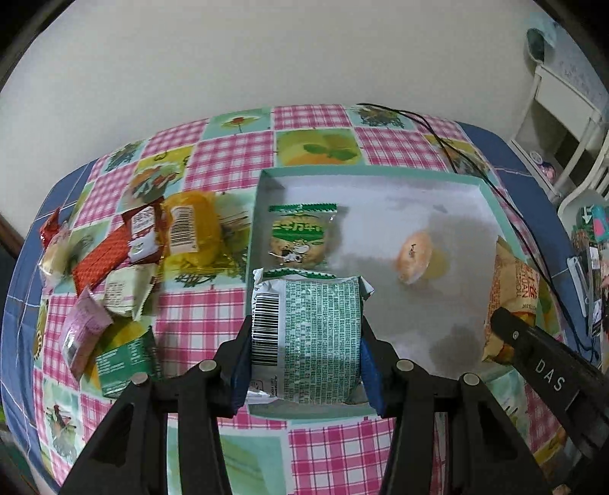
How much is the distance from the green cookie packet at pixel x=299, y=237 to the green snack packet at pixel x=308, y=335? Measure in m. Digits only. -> 0.113
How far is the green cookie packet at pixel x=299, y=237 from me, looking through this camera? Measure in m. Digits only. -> 0.197
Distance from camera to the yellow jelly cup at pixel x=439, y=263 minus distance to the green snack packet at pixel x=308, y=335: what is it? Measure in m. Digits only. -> 0.080
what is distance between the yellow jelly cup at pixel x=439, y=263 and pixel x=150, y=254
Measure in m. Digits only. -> 0.272
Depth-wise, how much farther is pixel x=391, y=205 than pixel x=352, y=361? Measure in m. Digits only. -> 0.147
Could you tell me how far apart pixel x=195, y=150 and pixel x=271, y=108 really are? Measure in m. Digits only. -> 0.157
